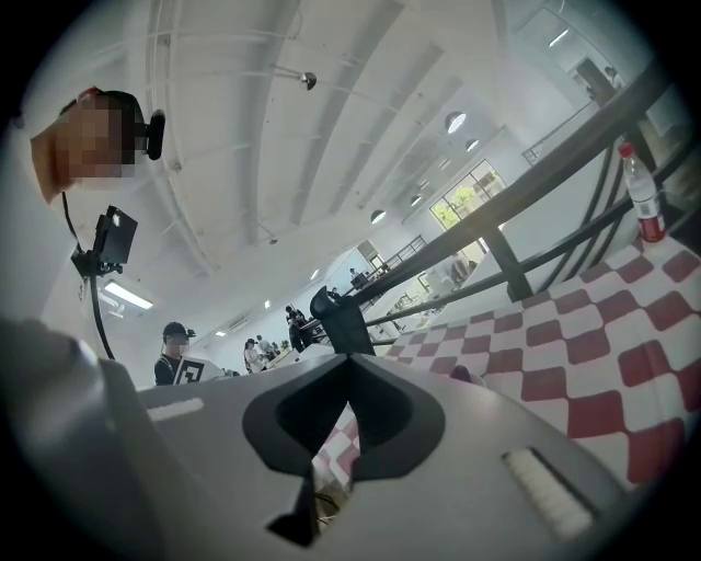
What's the depth to the point at (349, 320)? Give it in meters.
about 0.96 metres
How far off is the point at (343, 153) from the point at (220, 206)? Give it in meters.
about 2.85 metres
How much distance separates the camera from the point at (220, 259)? Give it in meters.
about 3.50 metres
How distant is the point at (220, 259) from the point at (294, 265)? Give it in meters.
about 1.94 metres
